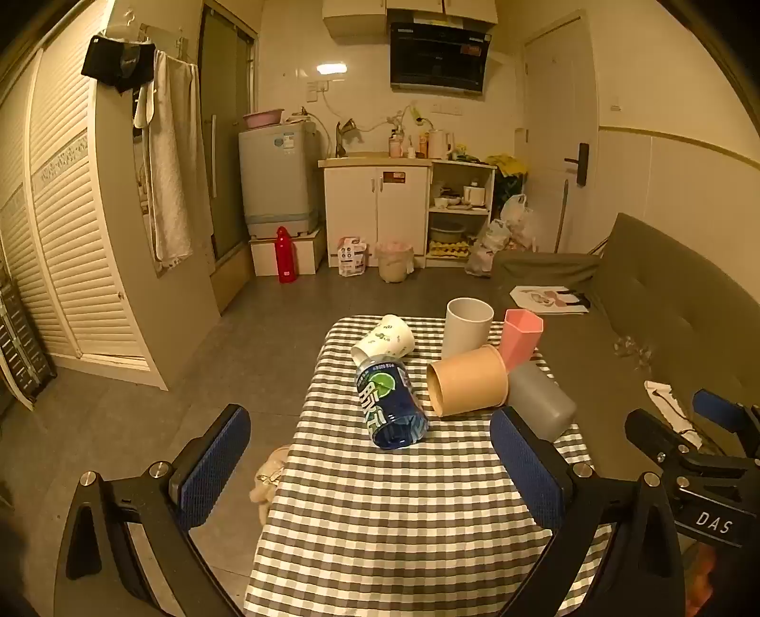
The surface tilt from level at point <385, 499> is 0 degrees.
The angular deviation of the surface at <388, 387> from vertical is 86 degrees.
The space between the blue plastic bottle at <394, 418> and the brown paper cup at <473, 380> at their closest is 3.1 centimetres.
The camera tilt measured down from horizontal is 29 degrees.
